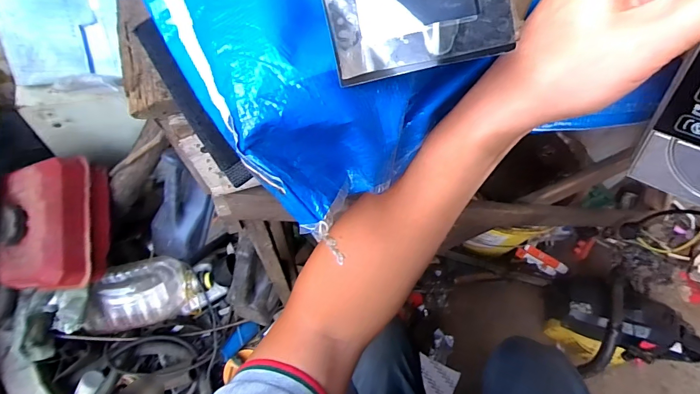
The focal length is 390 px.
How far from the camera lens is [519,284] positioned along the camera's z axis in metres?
0.999

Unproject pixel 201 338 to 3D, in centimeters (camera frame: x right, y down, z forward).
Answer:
(-35.2, 33.4, 91.6)

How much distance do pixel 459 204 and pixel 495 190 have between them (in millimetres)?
648

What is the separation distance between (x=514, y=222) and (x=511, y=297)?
48.9cm

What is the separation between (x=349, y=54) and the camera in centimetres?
18.6

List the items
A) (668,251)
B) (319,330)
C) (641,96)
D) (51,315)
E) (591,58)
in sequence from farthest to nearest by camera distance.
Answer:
(668,251) > (51,315) > (319,330) > (641,96) > (591,58)

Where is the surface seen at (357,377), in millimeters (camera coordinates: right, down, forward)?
(14, 308, 659)

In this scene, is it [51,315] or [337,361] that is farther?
[51,315]

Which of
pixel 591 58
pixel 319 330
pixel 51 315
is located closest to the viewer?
pixel 591 58

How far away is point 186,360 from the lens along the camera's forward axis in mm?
907

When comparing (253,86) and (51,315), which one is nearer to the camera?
(253,86)

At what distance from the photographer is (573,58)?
0.584ft

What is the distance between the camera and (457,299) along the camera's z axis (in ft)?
3.214

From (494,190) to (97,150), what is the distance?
2.912 feet

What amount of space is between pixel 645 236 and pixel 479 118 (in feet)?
3.614

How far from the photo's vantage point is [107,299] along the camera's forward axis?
871 mm

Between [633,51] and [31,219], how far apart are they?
92.8 cm

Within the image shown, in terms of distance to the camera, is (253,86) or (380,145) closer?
(253,86)

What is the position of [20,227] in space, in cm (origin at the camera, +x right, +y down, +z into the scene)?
(-61.9, 5.8, 72.7)

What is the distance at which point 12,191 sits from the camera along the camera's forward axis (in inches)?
28.99

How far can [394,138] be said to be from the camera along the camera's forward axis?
0.214 metres

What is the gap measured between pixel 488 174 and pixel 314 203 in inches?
4.69

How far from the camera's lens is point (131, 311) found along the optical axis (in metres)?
0.898
